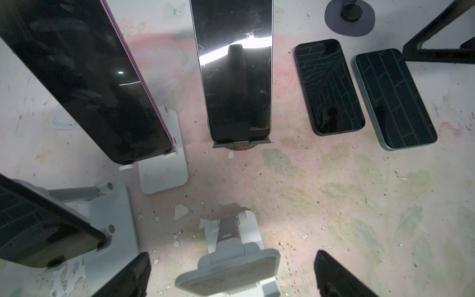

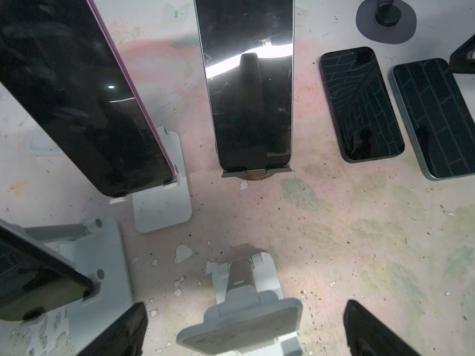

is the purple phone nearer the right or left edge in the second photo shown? left
